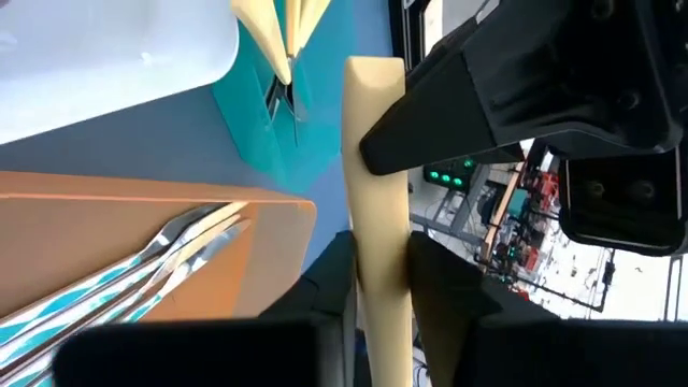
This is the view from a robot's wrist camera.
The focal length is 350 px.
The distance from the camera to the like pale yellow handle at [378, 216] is 10 cm.
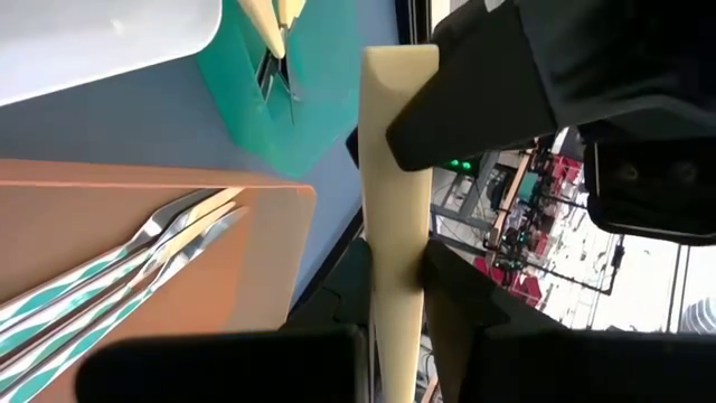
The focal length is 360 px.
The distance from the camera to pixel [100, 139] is 22 cm.
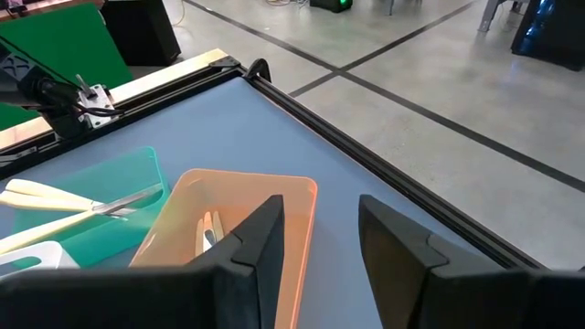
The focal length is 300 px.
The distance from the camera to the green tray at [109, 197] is 45 cm.
